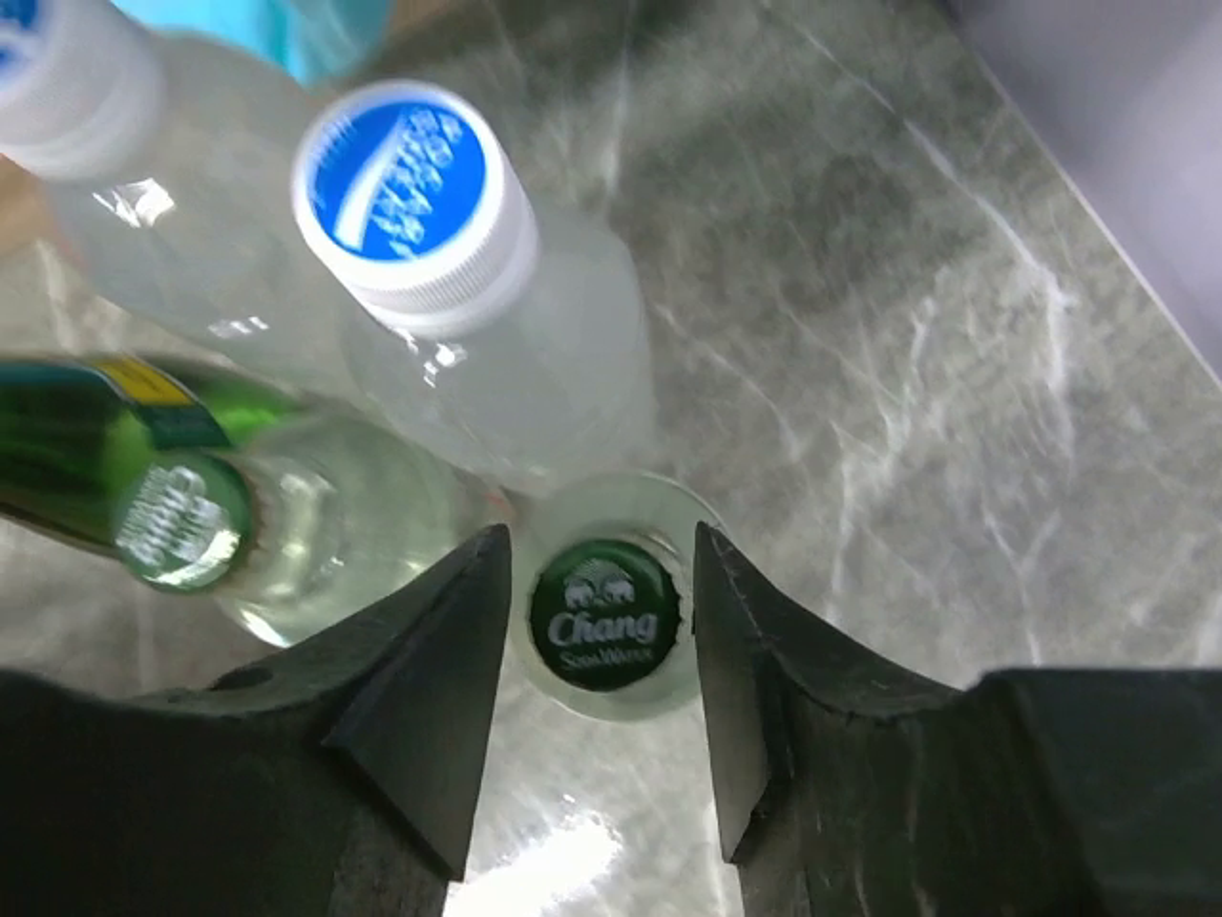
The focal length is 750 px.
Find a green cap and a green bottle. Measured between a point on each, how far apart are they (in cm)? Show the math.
Green cap: pixel (604, 600), depth ~ 13.0 cm
Green bottle: pixel (86, 421), depth ~ 18.0 cm
Difference in the image plane ~ 13.1 cm
Depth difference = 18.0 - 13.0 = 5.0 cm
Straight-line distance = sqrt(difference in the image plane**2 + depth difference**2) = sqrt(13.1**2 + 5.0**2) = 14.0 cm
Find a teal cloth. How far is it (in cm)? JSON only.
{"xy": [316, 39], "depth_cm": 27.5}
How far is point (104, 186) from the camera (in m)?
0.13
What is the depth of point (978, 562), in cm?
29.3
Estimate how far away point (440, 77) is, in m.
0.33
